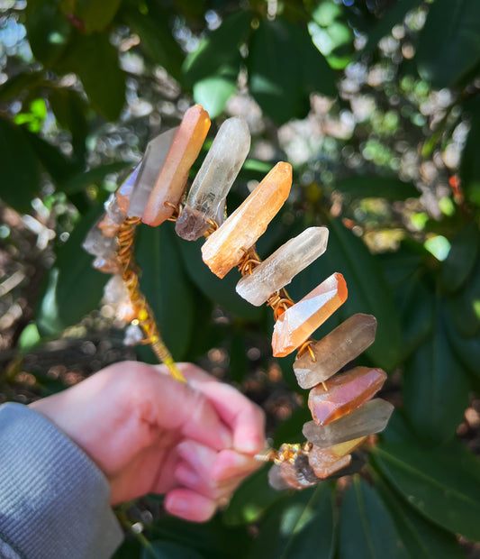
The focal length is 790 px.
Q1. What is the real-world size of the orange quartz crystal @ x=176, y=166 at its longest? I need it in cm. Just the number.
A1. 4.8

Q2. Compared to 3 centimetres, is the pale yellow crystal @ x=248, y=222 wider? Yes or no?
A2. no

Q3. How wide must the gripper open to fit around the white quartz crystal @ x=214, y=179? I need it in cm. Just the number.
A3. 1.3

Q4. What is the longest dimension of the pale yellow crystal @ x=248, y=222? I need it in cm. Just the number.
A4. 4.6

Q5. Length of the white quartz crystal @ x=214, y=179? I need it in cm. Just the number.
A5. 4.8

Q6. What is the distance between the camera and the white quartz crystal @ x=214, y=179? I need it in cm. Just the number.
A6. 28.5

